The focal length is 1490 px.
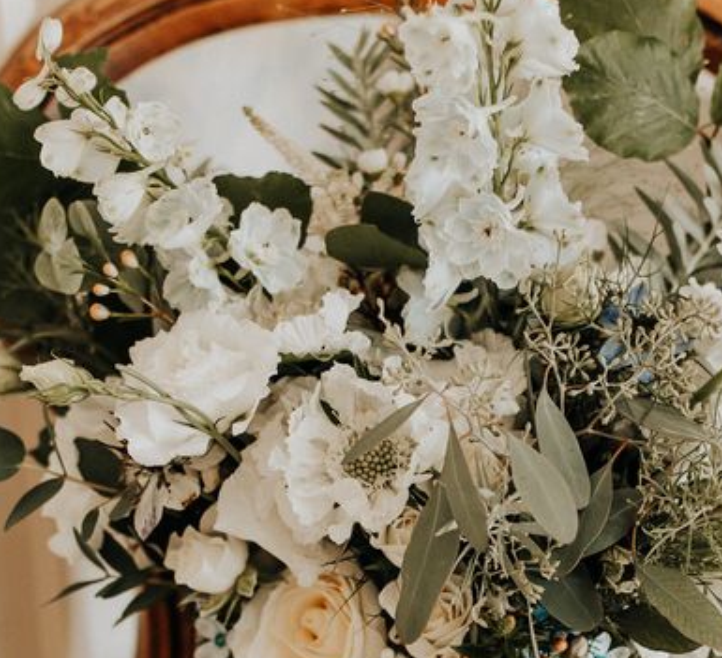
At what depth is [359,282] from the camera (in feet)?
2.28

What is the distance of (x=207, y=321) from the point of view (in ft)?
2.00

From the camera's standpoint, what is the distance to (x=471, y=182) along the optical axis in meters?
0.57

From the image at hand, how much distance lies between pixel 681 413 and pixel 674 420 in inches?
0.7

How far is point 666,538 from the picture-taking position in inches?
24.2

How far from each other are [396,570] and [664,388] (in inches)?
5.6

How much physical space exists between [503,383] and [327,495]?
86mm

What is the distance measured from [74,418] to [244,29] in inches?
13.0

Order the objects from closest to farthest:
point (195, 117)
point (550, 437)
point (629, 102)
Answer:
point (550, 437)
point (629, 102)
point (195, 117)

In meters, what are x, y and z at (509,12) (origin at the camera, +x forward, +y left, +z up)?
(0.56, -0.06, 0.12)

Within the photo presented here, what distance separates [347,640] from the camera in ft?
2.11

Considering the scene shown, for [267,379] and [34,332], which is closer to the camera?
[267,379]

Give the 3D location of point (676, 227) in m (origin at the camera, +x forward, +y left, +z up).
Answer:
(0.73, -0.16, 0.05)

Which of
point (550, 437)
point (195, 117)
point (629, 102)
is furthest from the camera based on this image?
point (195, 117)

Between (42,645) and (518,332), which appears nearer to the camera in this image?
(518,332)

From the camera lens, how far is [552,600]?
614mm

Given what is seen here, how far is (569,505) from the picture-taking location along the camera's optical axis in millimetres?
548

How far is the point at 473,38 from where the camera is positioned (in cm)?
56

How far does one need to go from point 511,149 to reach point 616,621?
0.70ft

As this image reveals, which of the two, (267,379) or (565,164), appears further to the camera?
(565,164)

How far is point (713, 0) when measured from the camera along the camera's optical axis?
2.75 ft

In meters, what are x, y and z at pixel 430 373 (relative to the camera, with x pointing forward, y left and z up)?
(0.63, -0.03, -0.02)

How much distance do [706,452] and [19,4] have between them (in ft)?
1.54
